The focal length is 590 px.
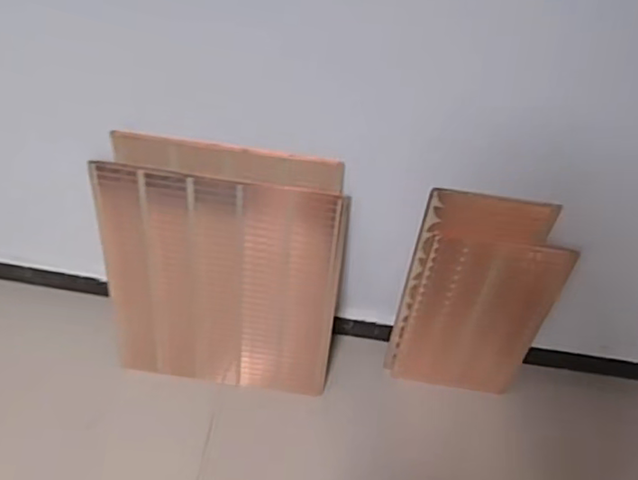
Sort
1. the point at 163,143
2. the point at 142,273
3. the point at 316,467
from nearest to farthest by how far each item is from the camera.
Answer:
the point at 163,143
the point at 142,273
the point at 316,467

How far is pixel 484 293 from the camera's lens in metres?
1.18

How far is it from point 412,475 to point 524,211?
644 millimetres

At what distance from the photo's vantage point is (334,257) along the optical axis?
115.9 cm

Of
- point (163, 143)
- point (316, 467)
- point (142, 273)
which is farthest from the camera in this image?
point (316, 467)

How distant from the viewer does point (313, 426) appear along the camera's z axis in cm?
139.1

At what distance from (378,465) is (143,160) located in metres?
0.84

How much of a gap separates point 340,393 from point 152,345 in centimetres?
45.2

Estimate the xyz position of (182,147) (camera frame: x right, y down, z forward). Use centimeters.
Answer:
(-24.4, -16.5, 105.7)

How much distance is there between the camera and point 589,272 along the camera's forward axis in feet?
4.38

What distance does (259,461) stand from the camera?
134.2cm

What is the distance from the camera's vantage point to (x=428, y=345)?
1.34 metres

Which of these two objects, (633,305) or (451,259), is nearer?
(451,259)

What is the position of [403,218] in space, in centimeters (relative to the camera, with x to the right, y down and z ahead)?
(19.7, -4.9, 138.2)

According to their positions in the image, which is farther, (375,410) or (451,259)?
(375,410)

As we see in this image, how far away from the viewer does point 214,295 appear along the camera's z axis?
4.056ft

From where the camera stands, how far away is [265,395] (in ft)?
4.56

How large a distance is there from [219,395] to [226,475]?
0.567ft

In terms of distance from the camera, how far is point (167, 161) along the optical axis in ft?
3.53

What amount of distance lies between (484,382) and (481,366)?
0.177 ft

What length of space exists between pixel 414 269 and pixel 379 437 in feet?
1.44

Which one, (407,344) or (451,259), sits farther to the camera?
(407,344)

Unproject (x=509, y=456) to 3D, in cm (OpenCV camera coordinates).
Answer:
(43.8, 49.8, 136.1)
